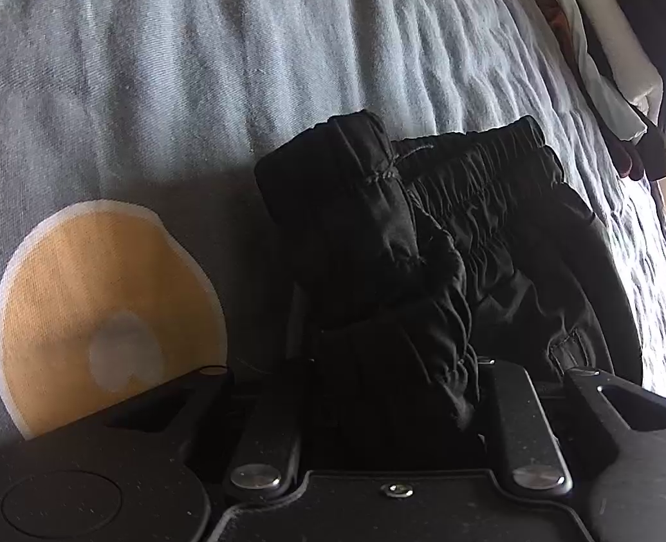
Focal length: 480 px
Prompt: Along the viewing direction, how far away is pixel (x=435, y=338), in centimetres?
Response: 8.9 centimetres.

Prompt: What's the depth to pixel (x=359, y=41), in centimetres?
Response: 16.4 centimetres.

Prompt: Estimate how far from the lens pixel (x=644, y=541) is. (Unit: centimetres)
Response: 4.5 centimetres.

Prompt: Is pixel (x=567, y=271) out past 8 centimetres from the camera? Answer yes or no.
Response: Yes.

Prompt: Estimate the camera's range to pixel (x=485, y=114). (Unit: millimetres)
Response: 217 millimetres.

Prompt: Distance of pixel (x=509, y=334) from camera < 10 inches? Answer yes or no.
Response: Yes.

